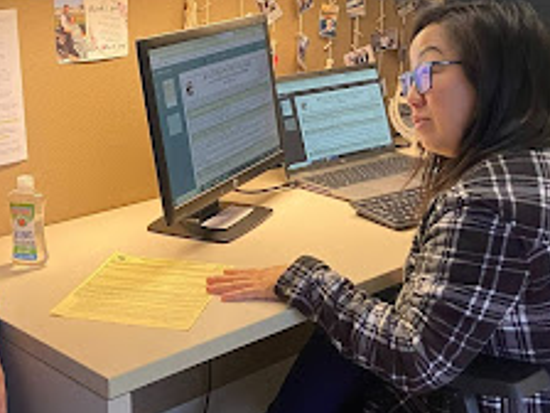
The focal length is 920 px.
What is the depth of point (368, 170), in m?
2.059
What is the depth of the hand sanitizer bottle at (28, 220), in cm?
155.0
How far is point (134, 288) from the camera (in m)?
1.428
